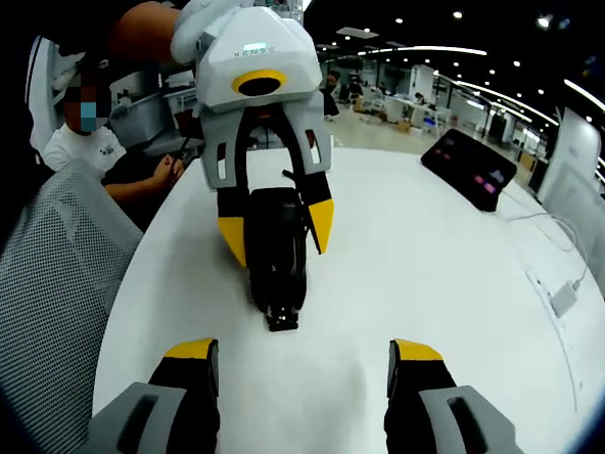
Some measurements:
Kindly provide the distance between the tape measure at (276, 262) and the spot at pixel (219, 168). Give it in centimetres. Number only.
8.5

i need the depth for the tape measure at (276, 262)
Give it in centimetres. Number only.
15.1

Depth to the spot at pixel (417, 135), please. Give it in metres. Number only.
3.211

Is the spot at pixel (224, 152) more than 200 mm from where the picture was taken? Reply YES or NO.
NO

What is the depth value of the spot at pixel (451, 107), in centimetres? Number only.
372.0

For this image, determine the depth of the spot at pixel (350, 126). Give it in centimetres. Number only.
322.4

